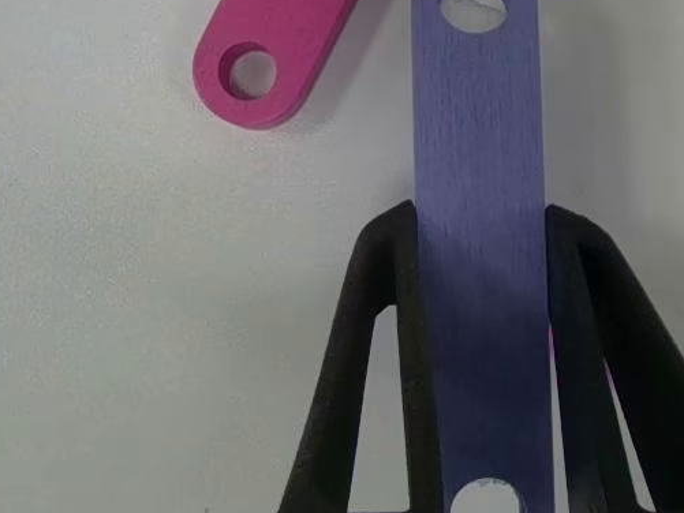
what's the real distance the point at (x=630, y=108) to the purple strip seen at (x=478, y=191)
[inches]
1.7 in
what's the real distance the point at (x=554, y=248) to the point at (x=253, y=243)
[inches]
2.1 in
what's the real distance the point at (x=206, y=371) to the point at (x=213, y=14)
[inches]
2.3 in
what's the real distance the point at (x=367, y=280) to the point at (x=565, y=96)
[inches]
2.1 in
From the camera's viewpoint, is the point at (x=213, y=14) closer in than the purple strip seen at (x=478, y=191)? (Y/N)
N
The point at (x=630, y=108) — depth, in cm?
14.3 cm
